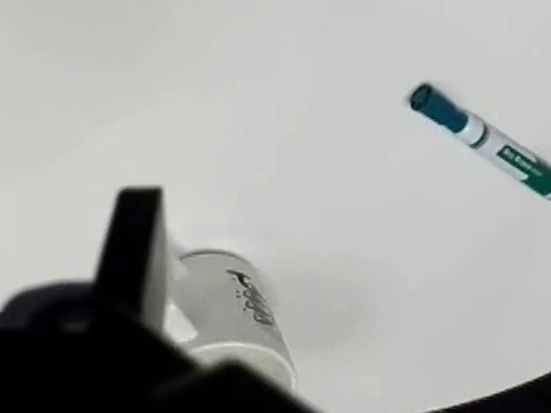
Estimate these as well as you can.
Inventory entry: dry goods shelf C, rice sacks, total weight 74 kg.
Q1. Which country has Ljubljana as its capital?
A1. Slovenia

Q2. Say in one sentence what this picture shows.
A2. A white mug with dark lettering and a dry-erase marker are on a white table, with a black gripper in the foreground.

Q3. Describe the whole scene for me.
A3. A plain white tabletop fills most of the view, with a dark area past its edge at the lower right. A white mug with dark writing is near the bottom, partly behind a blurry black gripper. A white and green marker with a teal cap lies at the upper right.

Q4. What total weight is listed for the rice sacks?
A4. The rice sacks are listed at 74 kg.

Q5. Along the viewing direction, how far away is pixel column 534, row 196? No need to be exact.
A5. 67 centimeters

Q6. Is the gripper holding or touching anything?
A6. The gripper is right by the white mug, but it isn't clear whether it is touching it.

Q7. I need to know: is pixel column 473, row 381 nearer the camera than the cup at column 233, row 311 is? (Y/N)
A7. N

